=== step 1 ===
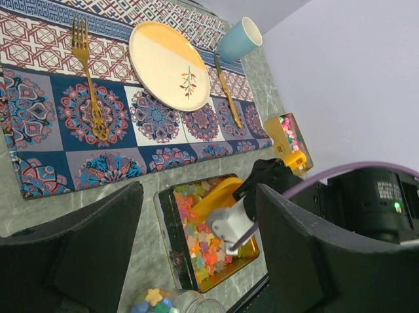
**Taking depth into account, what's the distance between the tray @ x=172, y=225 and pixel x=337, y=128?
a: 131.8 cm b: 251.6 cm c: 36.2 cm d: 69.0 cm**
d

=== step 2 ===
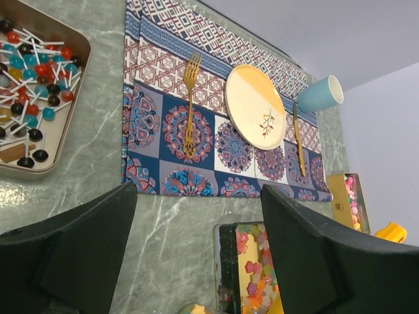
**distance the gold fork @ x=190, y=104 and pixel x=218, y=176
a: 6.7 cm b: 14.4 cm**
b

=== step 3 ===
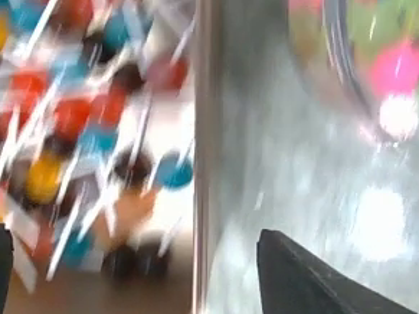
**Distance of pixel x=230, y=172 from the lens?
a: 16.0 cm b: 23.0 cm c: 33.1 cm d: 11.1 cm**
b

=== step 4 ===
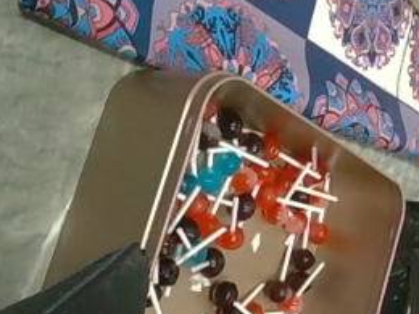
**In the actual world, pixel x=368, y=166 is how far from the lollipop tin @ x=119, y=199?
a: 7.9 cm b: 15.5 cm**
b

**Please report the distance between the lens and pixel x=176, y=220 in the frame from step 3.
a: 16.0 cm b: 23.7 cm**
b

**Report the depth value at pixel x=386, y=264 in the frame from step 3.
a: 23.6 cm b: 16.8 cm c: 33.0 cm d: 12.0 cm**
a

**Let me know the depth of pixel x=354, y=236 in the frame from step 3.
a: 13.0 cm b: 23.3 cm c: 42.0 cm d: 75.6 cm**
b

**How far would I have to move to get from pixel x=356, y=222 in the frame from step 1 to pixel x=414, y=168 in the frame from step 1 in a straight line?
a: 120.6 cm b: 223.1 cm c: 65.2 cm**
c

